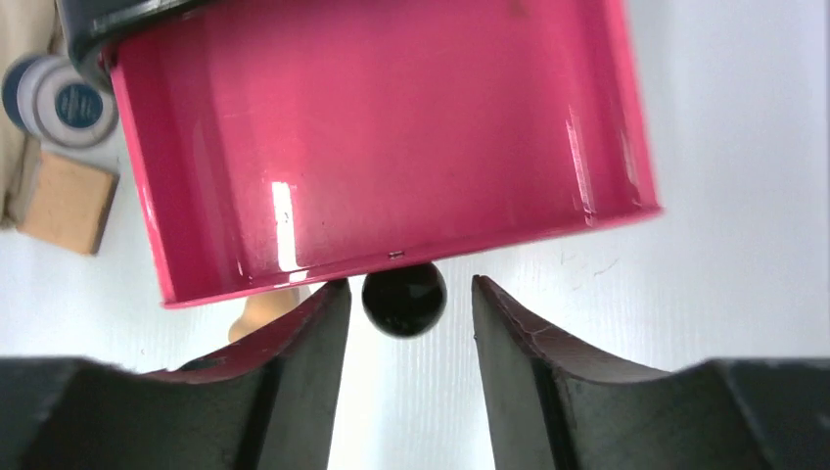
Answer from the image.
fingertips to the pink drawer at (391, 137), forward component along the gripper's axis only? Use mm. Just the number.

52

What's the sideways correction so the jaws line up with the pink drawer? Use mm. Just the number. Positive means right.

-7

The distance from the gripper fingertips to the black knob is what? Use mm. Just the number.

17

